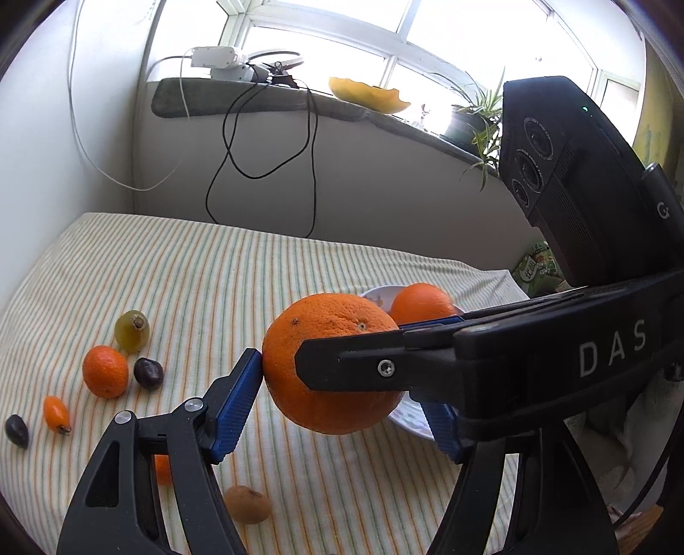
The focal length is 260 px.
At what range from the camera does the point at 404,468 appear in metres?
0.158

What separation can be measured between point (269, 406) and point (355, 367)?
0.131 metres

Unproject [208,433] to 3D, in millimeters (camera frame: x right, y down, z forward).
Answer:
(-40, 46, 64)

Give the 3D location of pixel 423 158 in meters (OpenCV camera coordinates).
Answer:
(0.190, -0.275, 0.509)

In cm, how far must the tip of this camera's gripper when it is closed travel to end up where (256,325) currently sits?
12.2

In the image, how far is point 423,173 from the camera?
20.97 inches

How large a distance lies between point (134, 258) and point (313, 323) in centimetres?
25.2

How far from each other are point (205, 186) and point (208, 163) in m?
0.050

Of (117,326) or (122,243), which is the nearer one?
(117,326)

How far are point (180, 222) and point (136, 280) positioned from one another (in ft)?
0.393

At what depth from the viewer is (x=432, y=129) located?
1090 millimetres

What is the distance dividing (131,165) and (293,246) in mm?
427

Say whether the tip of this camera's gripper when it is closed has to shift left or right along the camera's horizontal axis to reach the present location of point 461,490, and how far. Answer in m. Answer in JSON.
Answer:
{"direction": "right", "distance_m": 0.030}

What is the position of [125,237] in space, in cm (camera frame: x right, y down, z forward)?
(-26.6, -5.9, 24.8)

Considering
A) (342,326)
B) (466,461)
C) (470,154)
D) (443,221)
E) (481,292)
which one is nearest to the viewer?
(466,461)

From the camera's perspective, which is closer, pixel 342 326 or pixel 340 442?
pixel 342 326

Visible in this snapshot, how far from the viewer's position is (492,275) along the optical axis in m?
0.451

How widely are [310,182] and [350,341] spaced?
19.22 inches

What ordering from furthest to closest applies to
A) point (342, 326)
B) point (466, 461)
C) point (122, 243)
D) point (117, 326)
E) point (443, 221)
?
point (443, 221), point (122, 243), point (117, 326), point (342, 326), point (466, 461)

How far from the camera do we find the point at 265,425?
0.161m

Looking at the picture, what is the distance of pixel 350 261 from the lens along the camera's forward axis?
34.8cm

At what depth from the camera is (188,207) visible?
0.479 metres

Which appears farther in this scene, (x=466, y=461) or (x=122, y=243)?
(x=122, y=243)

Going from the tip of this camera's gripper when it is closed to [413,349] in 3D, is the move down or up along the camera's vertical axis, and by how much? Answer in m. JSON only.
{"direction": "up", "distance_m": 0.018}

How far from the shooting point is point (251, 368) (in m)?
0.102

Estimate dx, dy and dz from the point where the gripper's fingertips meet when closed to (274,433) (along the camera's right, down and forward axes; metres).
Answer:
(-0.043, 0.069, 0.027)

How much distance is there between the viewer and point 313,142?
17.55 inches
